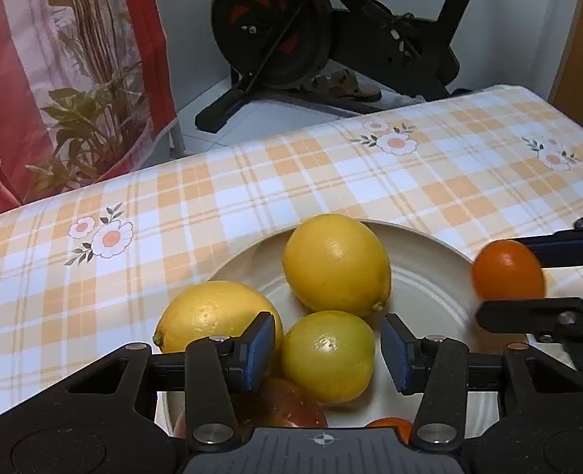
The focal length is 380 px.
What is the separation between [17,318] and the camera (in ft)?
0.758

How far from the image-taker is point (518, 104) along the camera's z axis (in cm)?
39.8

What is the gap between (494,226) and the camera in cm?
26.4

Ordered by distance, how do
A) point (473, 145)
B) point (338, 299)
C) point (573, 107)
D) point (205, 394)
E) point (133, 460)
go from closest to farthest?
point (133, 460) < point (205, 394) < point (338, 299) < point (473, 145) < point (573, 107)

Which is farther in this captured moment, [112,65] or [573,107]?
[112,65]

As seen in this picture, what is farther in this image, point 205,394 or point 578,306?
point 578,306

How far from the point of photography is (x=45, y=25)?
470 millimetres

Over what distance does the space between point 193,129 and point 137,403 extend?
1270 mm

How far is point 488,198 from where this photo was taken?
28.5 centimetres

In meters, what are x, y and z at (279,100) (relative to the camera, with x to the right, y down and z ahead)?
(-0.050, -0.494, 1.325)

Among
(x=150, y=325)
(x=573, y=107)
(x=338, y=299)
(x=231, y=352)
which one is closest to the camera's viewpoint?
(x=231, y=352)

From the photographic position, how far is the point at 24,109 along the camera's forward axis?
1.622 feet

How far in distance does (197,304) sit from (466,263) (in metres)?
0.155

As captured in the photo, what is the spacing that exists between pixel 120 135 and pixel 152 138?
12.7 centimetres

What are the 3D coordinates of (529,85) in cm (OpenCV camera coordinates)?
(79.2, -51.4, 102.1)

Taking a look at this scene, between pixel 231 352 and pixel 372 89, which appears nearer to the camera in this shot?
pixel 231 352

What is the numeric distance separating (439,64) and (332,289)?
99.8 cm

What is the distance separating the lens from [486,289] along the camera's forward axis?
0.162 m

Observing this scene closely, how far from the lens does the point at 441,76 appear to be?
990 millimetres

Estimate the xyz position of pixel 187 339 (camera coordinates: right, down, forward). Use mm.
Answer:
(-47, 45, 161)

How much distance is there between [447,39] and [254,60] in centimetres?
64.8

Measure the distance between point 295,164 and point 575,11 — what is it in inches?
25.42

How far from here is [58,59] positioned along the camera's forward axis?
52.6cm
